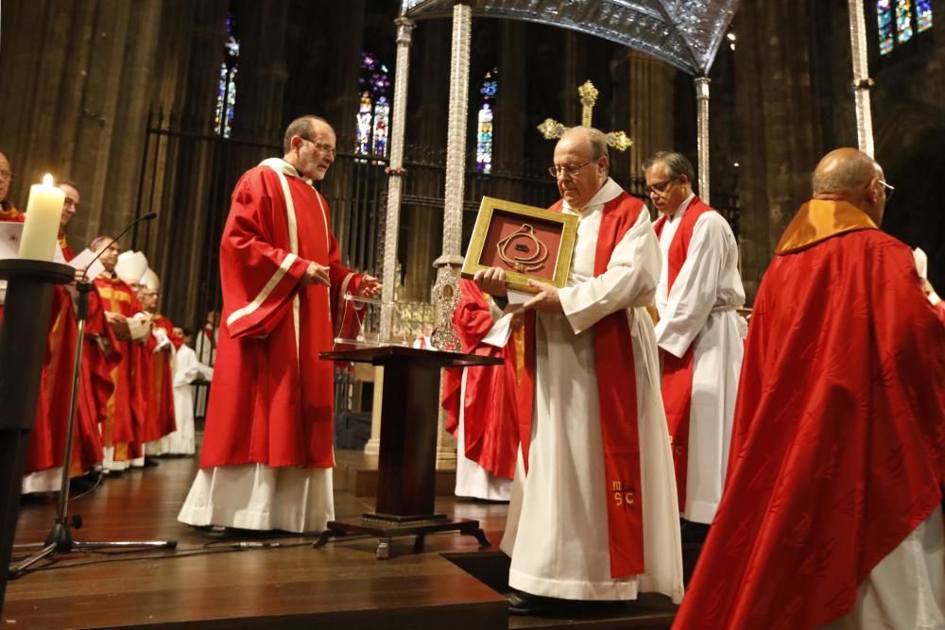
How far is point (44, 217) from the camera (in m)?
1.297
